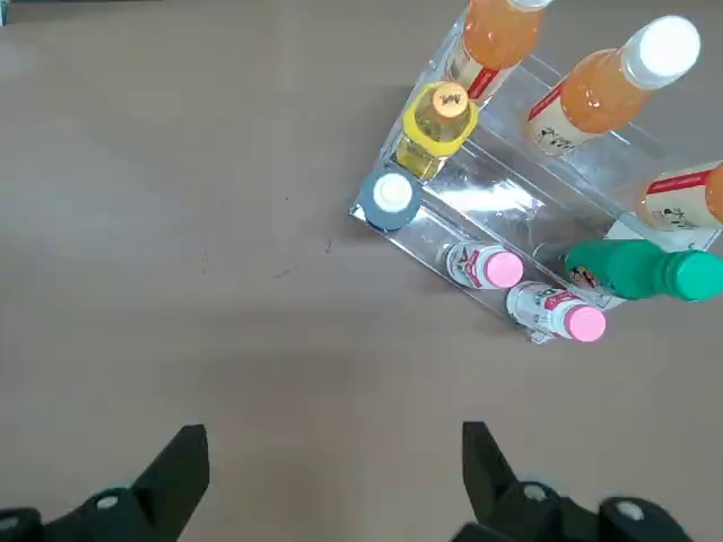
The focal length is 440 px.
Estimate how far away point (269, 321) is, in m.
0.68
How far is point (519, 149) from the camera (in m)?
0.47
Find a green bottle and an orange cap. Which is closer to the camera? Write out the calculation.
Green bottle: pixel (638, 272), depth ≈ 42.6 cm
Orange cap: pixel (451, 98), depth ≈ 35.2 cm
Depths: 35.2 < 42.6
Closer to the camera: orange cap
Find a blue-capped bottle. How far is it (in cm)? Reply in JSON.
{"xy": [392, 195], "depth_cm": 44.7}
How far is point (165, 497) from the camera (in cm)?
11.0
